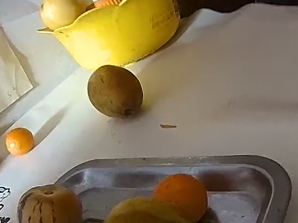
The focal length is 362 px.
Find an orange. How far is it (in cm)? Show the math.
Pixel: (182, 196)
Edges: (161, 179), (208, 209)
Span in pixels = √((208 - 161)² + (209 - 179)²) = 56 px
True span ≈ 3.2 cm
Depth = focal length × true span / span in pixels = 362 × 3.2 / 56 = 20.7 cm
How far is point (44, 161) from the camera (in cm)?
36.7
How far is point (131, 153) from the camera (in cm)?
31.2
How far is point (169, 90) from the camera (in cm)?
37.4
